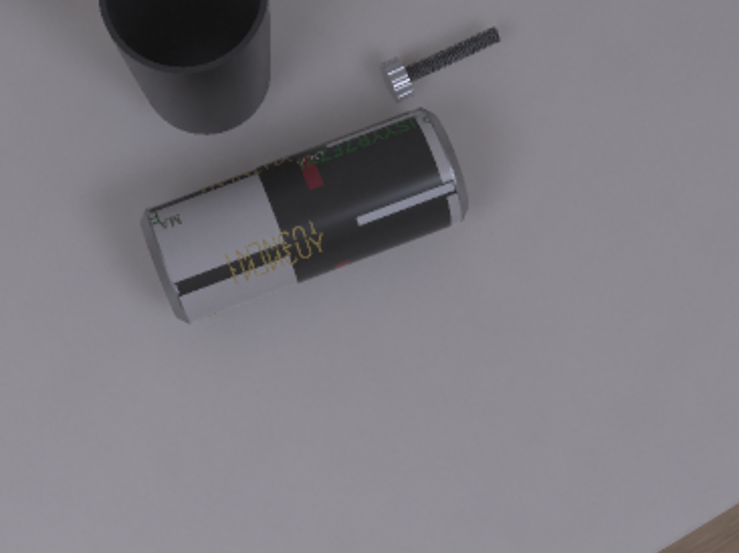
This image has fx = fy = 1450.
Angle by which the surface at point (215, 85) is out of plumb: 2 degrees
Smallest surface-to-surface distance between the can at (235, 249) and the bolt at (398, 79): 1.4 cm
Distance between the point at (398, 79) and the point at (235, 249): 11.4 cm
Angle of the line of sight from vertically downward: 11 degrees
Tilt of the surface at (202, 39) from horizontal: 0 degrees
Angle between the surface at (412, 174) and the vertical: 78 degrees
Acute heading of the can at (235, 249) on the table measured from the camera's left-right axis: 21 degrees
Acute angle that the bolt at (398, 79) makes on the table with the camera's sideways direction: 26 degrees
